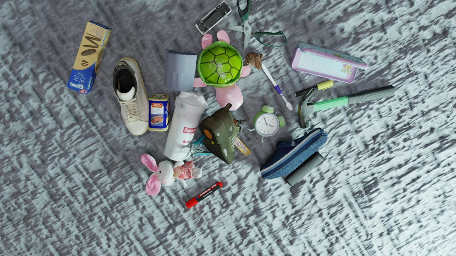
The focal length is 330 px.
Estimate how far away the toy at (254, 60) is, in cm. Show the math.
Edge pixels: (245, 60), (261, 60)
Actual size parallel to the image plane ≈ 4.9 cm
Apparent size = 261 - 245 = 16 px
Depth = focal length * actual size / apparent size = 330 * 4.9 / 16 = 101.1 cm
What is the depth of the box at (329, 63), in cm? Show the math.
Edge pixels: (294, 50), (367, 69)
Actual size parallel to the image plane ≈ 22.8 cm
Apparent size = sqrt((367 - 294)^2 + (69 - 50)^2) = 75 px
Depth = focal length * actual size / apparent size = 330 * 22.8 / 75 = 100.3 cm
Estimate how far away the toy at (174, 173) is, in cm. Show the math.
Edge pixels: (147, 168), (201, 168)
Actual size parallel to the image plane ≈ 17.6 cm
Apparent size = 201 - 147 = 54 px
Depth = focal length * actual size / apparent size = 330 * 17.6 / 54 = 107.6 cm
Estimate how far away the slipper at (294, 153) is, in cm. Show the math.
Edge pixels: (262, 177), (320, 128)
Actual size parallel to the image plane ≈ 25.0 cm
Apparent size = sqrt((320 - 262)^2 + (177 - 128)^2) = 76 px
Depth = focal length * actual size / apparent size = 330 * 25.0 / 76 = 108.6 cm
